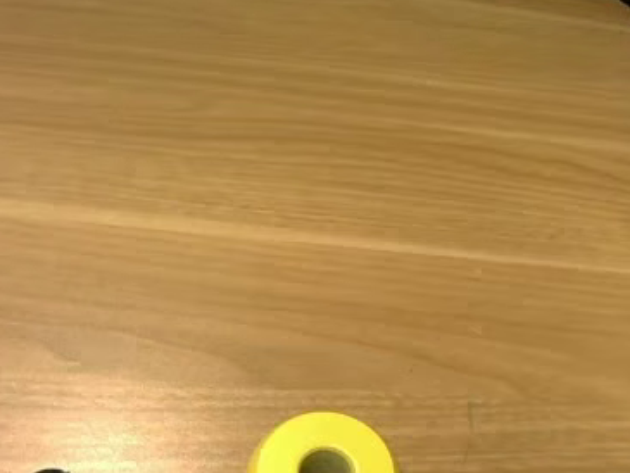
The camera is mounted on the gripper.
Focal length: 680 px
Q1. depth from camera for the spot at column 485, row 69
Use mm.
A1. The spot at column 485, row 69 lies at roughly 449 mm from the camera.

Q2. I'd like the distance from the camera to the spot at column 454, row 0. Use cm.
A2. The camera is separated from the spot at column 454, row 0 by 52.5 cm.

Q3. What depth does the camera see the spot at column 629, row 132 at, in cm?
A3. Looking through the camera, the spot at column 629, row 132 is about 40.9 cm away.

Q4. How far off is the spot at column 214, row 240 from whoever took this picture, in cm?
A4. Along the camera's viewing axis, the spot at column 214, row 240 is 30.2 cm out.

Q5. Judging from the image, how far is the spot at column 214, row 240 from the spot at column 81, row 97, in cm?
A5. The estimated distance from the spot at column 81, row 97 to the spot at column 214, row 240 is 13.0 cm.

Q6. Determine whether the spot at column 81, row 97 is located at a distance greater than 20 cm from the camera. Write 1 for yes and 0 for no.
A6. 1

